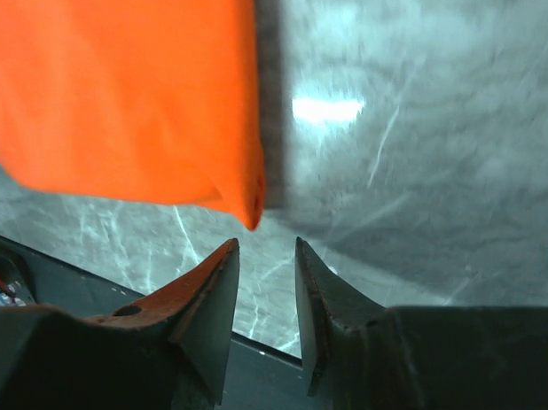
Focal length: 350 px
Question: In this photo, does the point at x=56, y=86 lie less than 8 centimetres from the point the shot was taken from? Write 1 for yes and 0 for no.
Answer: 0

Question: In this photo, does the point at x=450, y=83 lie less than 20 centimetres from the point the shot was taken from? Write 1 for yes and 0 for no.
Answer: 1

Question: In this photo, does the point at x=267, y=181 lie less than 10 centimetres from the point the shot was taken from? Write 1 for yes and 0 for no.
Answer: 0

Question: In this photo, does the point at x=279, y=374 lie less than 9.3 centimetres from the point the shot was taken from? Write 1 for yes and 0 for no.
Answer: 0

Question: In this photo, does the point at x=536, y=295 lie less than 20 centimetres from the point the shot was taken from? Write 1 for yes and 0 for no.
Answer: 1

